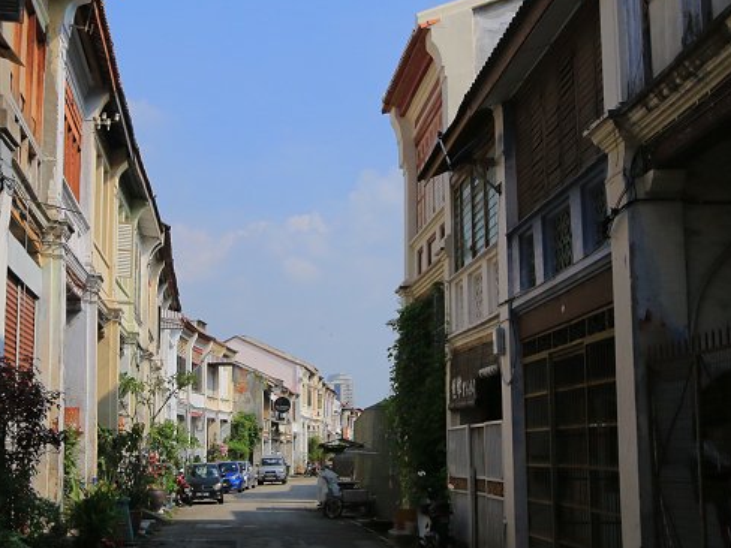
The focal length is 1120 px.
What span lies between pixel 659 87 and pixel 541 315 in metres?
5.23

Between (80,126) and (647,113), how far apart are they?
1344 centimetres

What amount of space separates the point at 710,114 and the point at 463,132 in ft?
27.5

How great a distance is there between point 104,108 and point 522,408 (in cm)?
1155

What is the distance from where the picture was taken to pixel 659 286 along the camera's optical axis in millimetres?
10266

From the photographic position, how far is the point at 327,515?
32.8 metres

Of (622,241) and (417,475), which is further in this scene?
(417,475)

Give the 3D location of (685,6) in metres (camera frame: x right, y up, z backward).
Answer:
(2.65, 2.23, -9.58)

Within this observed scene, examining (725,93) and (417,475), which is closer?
(725,93)

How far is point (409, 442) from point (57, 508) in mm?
8909

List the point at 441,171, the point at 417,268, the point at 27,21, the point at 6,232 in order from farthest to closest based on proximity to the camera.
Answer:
the point at 417,268, the point at 441,171, the point at 27,21, the point at 6,232

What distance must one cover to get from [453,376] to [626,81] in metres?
10.2

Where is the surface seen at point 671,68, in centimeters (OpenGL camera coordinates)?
(246, 166, -927)

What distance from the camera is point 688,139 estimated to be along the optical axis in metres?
9.45

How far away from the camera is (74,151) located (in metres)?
20.3

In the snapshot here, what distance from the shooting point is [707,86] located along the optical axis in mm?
9003

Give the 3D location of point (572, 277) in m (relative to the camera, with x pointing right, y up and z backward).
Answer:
(2.31, -0.04, -12.79)

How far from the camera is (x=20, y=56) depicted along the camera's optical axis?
14.1 metres

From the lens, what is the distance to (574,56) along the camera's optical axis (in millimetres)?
13042

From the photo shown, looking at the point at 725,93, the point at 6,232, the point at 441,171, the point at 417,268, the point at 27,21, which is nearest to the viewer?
the point at 725,93

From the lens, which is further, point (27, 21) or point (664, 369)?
point (27, 21)

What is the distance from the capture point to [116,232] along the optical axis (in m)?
28.2

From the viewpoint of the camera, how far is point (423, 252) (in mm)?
25317
